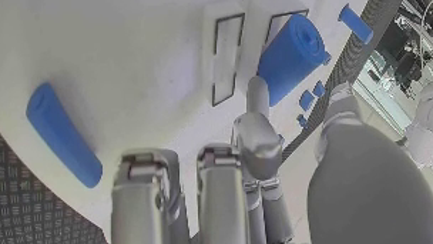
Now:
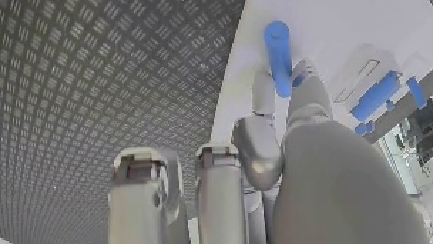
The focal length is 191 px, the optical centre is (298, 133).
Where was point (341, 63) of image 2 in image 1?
[185, 56]
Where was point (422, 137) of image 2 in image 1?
[397, 64]
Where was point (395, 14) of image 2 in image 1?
out of view
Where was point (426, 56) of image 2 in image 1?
out of view
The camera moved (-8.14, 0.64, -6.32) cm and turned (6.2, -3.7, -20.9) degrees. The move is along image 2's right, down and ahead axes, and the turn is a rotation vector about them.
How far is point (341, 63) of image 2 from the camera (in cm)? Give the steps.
Match in image 1: (185, 56)
Lens distortion: too large to triangulate
Depth: about 16.5 cm
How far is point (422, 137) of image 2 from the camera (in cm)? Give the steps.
Match in image 1: (397, 64)
Lens distortion: too large to triangulate
Depth: about 161.5 cm
